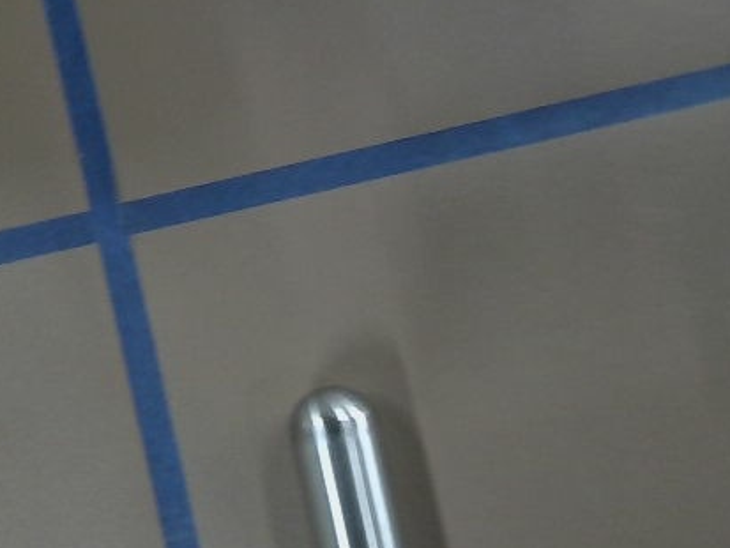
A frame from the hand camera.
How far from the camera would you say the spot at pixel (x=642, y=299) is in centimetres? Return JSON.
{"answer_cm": 23.6}

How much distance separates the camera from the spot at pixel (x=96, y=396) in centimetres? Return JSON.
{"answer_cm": 23.5}

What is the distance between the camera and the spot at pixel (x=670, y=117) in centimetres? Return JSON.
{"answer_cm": 23.8}

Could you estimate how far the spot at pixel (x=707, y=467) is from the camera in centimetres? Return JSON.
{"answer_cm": 23.4}

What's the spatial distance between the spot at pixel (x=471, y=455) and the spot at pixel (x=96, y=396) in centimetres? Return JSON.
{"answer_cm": 10.9}

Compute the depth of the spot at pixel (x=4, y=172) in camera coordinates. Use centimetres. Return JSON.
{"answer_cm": 23.7}

